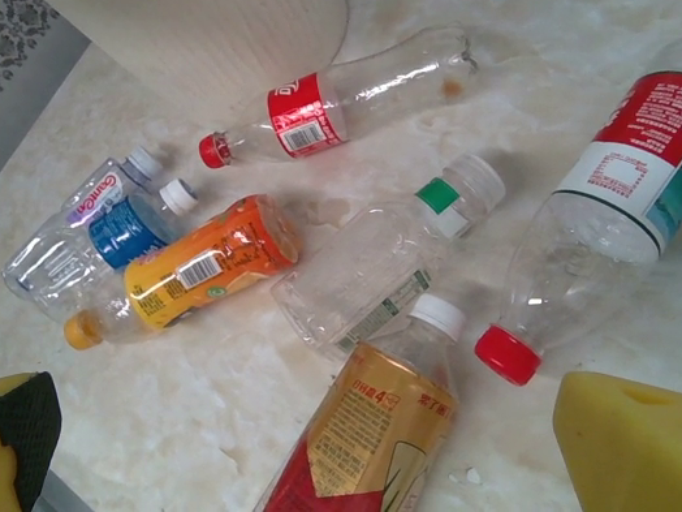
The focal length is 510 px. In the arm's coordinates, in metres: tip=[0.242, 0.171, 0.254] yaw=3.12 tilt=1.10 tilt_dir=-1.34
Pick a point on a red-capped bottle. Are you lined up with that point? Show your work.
Red-capped bottle: at (616, 213)
Spot straight below the gripper: (501, 493)
Error right in the picture ≈ 0.091 m
Error up in the picture ≈ 0.118 m
Picture right, in the arm's axes = (cos(yaw), sin(yaw)) = (cos(3.12), sin(3.12)) = (-1.000, 0.022)
Picture up, in the arm's axes = (-sin(yaw), cos(yaw)) = (-0.022, -1.000)
Move = error right × picture right + error up × picture up = 0.091 × (-1.000, 0.022) + 0.118 × (-0.022, -1.000) = (-0.094, -0.116) m
New position = tip + move = (0.242, 0.171) + (-0.094, -0.116) = (0.148, 0.055) m
Length of the move = √((-0.094)² + (-0.116)²) = 0.149 m
Lined up (within 0.02 m)? 0.149 ≥ 0.02, so no
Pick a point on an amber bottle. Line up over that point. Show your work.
Amber bottle: at (375, 434)
Spot straight below the gripper: (501, 493)
Error right in the picture ≈ -0.047 m
Error up in the picture ≈ 0.024 m
Picture right, in the arm's axes = (cos(yaw), sin(yaw)) = (cos(3.12), sin(3.12)) = (-1.000, 0.022)
Picture up, in the arm's axes = (-sin(yaw), cos(yaw)) = (-0.022, -1.000)
Move = error right × picture right + error up × picture up = -0.047 × (-1.000, 0.022) + 0.024 × (-0.022, -1.000) = (0.046, -0.025) m
New position = tip + move = (0.242, 0.171) + (0.046, -0.025) = (0.288, 0.146) m
Length of the move = √(0.046² + (-0.025)²) = 0.052 m
Lined up before moving (within 0.02 m)? 0.052 ≥ 0.02, so no
